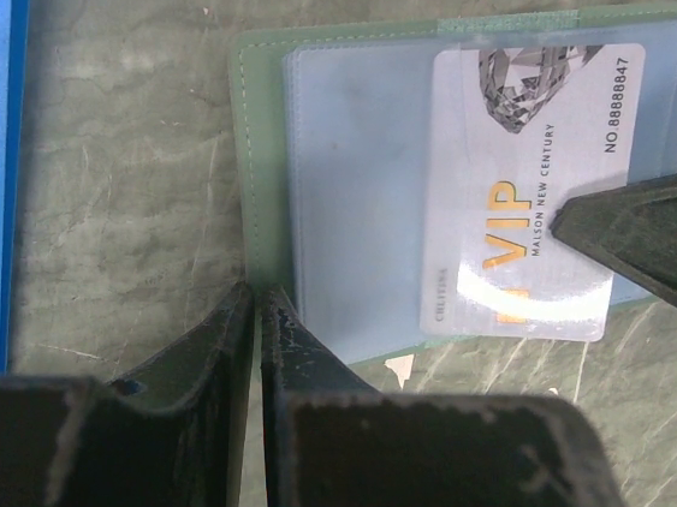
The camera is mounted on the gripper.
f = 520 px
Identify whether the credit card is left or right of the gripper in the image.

right

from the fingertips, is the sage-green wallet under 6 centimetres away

yes

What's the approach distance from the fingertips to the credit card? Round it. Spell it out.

two centimetres

